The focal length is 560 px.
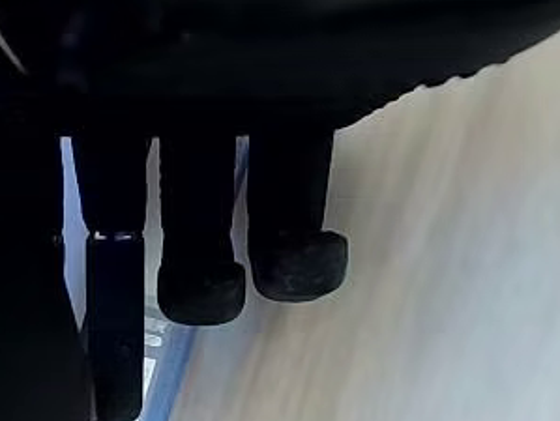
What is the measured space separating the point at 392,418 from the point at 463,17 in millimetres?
85

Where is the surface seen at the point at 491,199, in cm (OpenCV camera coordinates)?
(4.0, -0.1, 12.1)

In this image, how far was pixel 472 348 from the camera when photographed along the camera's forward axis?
11.5cm

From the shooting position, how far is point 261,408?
141 mm

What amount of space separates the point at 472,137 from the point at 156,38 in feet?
0.288

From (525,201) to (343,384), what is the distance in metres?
0.051

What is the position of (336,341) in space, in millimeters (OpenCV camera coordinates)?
(13, 30, 133)

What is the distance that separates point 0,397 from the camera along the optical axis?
53 mm

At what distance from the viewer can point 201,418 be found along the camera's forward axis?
15.3 centimetres

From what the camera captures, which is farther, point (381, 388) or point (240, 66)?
point (381, 388)

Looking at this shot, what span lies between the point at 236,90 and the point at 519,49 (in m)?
0.030

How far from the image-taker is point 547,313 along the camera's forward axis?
10.9 cm

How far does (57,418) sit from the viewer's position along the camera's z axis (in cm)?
6.0

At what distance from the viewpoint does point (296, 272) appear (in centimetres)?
11.3

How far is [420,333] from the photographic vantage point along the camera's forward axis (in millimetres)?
122

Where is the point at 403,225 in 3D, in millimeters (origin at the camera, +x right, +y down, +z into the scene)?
(26, 4, 131)

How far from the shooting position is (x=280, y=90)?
0.223 ft

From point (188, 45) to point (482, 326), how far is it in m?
0.084

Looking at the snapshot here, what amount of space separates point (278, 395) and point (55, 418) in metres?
0.086
